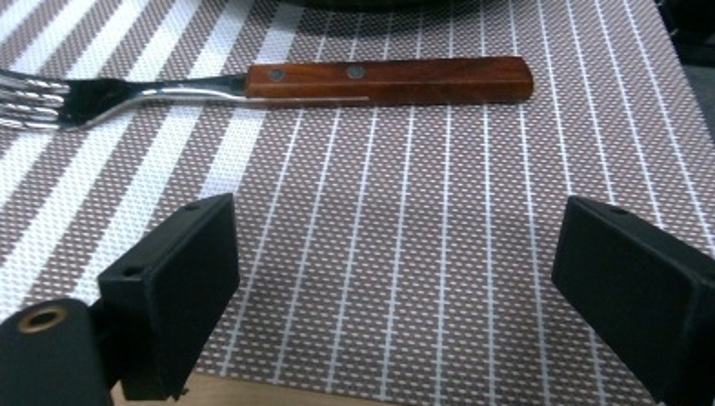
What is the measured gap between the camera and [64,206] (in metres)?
0.117

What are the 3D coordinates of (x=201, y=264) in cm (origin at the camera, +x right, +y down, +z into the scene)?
(-3.0, 1.2, 7.4)

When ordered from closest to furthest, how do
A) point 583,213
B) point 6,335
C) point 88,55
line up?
point 6,335 < point 583,213 < point 88,55

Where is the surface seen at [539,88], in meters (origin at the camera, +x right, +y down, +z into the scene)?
(0.067, -0.042, 0.145)

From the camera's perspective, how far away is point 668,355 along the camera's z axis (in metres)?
0.065

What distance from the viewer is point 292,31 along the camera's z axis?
0.525ft

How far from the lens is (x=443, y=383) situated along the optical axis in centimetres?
9.4

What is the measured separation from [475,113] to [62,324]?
12.7 cm

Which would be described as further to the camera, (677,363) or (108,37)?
(108,37)

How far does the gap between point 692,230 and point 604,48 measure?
0.266 ft

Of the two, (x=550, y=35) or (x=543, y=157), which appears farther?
(x=550, y=35)

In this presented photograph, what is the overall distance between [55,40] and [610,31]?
0.742ft

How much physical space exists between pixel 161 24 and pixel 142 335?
14.6cm

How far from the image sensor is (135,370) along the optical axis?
0.206 ft

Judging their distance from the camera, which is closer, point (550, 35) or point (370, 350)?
point (370, 350)

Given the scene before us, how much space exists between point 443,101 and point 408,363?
3.45 inches

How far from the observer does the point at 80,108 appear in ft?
0.440

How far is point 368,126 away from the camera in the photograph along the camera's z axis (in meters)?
0.135

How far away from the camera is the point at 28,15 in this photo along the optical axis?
16.4cm

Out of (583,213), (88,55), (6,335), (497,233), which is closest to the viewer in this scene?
(6,335)

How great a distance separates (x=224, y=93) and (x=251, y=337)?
0.272ft

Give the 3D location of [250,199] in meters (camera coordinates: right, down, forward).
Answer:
(-0.033, -0.001, 0.120)

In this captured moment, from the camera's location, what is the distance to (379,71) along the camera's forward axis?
13.4 cm
